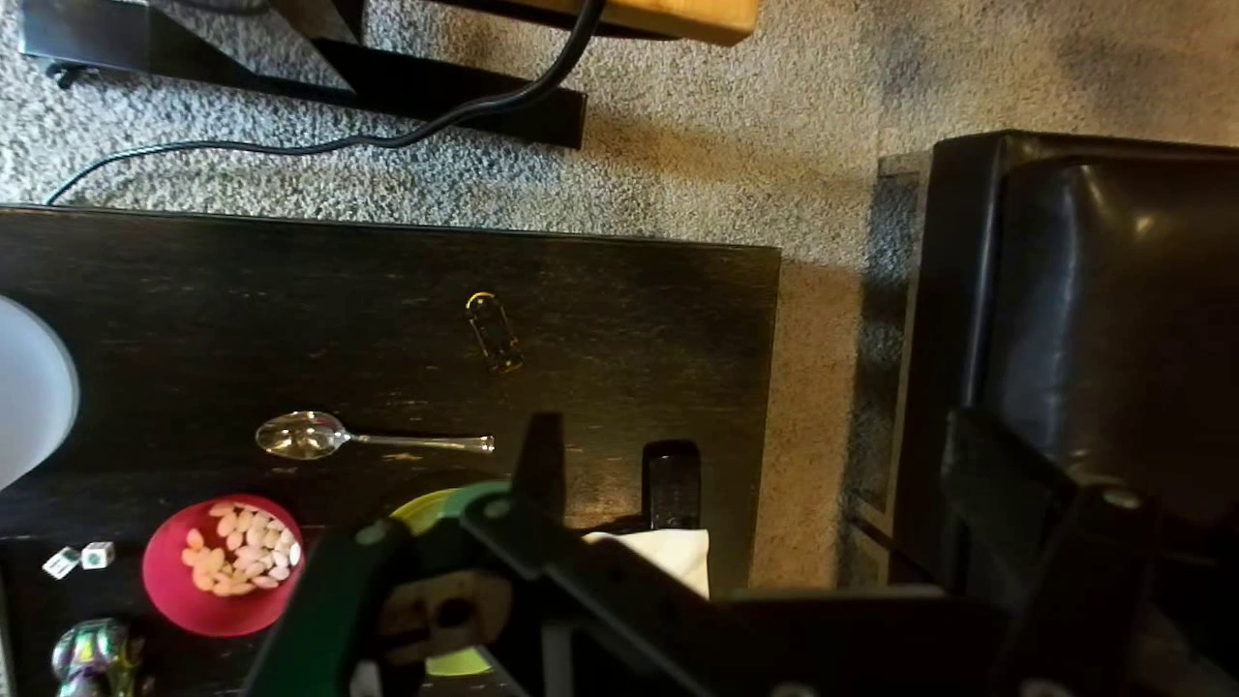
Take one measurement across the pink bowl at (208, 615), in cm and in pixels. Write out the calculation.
Actual size ~ 12.1 cm
Edges: (211, 499), (238, 636)
Size in pixels = sqrt((238 - 211)**2 + (636 - 499)**2) = 140 px
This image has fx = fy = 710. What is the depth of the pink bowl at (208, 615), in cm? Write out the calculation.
Depth = focal length * actual size / size in pixels = 710 * 12.1 / 140 = 61.4 cm
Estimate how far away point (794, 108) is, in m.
1.079
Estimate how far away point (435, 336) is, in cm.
62.7
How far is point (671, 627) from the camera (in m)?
0.082
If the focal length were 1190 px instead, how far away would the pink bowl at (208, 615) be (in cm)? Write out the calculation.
Depth = focal length * actual size / size in pixels = 1190 * 12.1 / 140 = 102.8 cm
